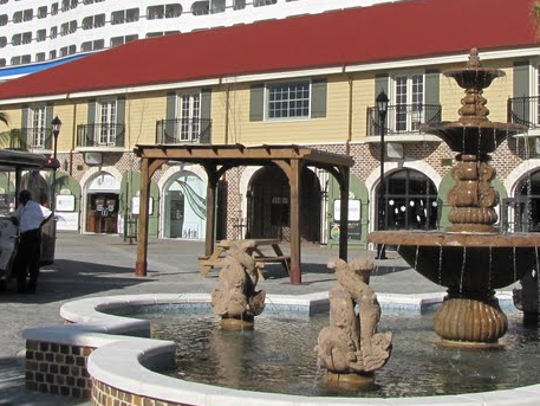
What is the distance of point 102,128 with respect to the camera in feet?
133

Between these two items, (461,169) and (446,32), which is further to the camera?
(446,32)

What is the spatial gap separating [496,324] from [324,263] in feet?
54.1

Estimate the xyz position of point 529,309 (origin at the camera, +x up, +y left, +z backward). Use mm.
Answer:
(-1396, -3429, -12036)

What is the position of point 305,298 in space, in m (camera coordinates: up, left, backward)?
(-1.37, -0.52, -13.31)

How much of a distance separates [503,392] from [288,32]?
34948 mm

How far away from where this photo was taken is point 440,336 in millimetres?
10148

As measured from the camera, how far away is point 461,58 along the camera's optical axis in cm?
2979

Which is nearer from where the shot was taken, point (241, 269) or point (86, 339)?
point (86, 339)

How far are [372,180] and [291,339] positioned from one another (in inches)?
883

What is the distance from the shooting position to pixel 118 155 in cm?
4044

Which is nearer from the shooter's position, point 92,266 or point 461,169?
point 461,169

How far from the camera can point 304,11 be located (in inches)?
2250

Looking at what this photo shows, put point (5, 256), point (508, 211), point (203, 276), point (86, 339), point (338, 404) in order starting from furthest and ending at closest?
point (508, 211)
point (203, 276)
point (5, 256)
point (86, 339)
point (338, 404)

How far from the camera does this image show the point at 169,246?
3405 centimetres

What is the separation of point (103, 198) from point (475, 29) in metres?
18.8

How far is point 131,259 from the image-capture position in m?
27.2

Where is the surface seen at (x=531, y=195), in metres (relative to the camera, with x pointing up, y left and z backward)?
(0.23, -8.54, -29.58)

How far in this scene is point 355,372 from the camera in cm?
767

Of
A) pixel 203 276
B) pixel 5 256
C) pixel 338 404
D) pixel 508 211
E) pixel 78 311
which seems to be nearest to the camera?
pixel 338 404

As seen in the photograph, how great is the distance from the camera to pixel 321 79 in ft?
111

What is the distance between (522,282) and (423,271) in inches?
103

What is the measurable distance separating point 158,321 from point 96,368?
16.7 ft
